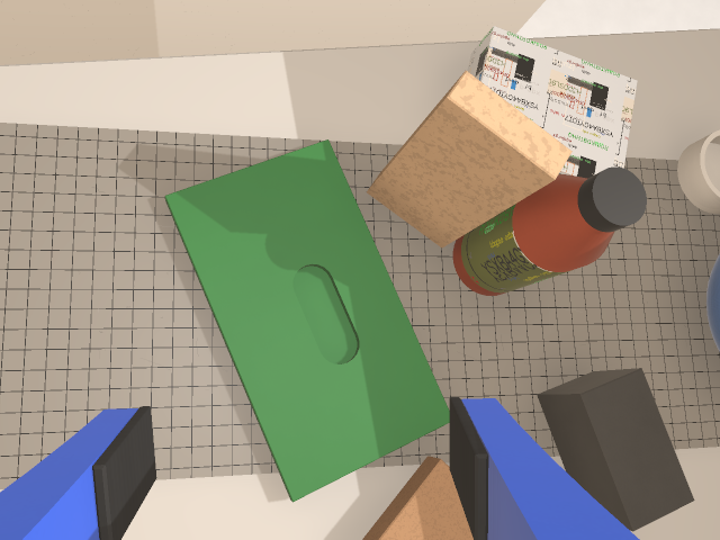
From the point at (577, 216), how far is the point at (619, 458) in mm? 162
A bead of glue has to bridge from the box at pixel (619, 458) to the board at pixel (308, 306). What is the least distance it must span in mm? 67
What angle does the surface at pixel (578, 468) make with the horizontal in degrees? 90
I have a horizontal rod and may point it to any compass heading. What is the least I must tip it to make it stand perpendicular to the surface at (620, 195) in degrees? 90
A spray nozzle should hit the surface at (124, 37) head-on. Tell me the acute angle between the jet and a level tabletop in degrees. 0
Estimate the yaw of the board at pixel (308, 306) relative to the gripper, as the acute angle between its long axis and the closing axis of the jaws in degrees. 67
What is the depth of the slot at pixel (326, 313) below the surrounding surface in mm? 6
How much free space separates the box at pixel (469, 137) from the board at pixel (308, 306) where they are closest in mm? 13
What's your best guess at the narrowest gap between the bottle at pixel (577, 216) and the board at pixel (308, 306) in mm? 50
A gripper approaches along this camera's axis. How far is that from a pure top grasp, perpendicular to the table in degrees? 18
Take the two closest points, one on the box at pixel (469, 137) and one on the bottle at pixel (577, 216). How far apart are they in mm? 5
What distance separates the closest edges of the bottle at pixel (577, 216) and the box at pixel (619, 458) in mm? 72
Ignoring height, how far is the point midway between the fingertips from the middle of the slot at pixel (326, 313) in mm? 86
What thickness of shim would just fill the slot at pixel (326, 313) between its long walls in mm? 27
